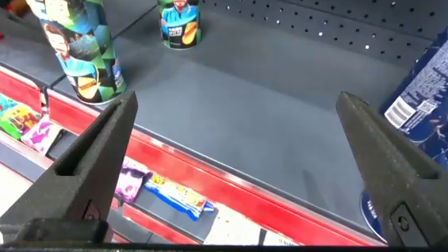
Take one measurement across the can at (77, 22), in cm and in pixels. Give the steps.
Physical size ~ 6.2 cm
Endpoints: (48, 39), (103, 9)
Size in pixels = sqrt((103 - 48)**2 + (39 - 9)**2) = 63 px
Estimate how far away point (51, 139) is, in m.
0.760
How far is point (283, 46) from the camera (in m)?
0.435
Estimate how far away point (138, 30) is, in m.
0.448
